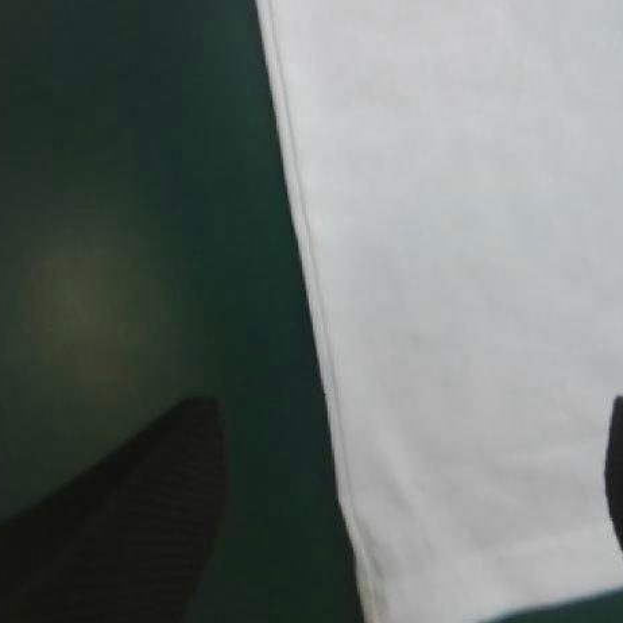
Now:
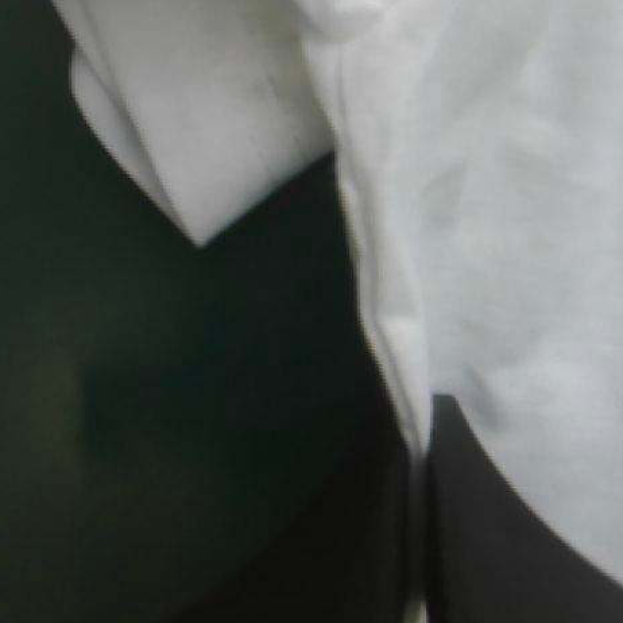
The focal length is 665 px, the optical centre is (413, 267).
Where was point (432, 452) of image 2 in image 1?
on the gripper
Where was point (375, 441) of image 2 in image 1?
on the gripper
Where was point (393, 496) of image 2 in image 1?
on the gripper
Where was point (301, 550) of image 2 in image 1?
on the gripper
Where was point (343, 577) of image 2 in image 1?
on the gripper
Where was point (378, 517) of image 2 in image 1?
on the gripper
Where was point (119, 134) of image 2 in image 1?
out of view
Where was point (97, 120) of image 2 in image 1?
out of view
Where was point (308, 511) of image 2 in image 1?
on the gripper
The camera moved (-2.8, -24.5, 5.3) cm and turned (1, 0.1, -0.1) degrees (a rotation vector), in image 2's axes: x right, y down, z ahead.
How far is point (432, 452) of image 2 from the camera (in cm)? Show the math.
Same point in image 1: it moves with the camera, so can't triangulate
Estimated depth: about 9.5 cm
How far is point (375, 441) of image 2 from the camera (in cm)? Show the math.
Same point in image 1: it moves with the camera, so can't triangulate
Estimated depth: about 9.7 cm
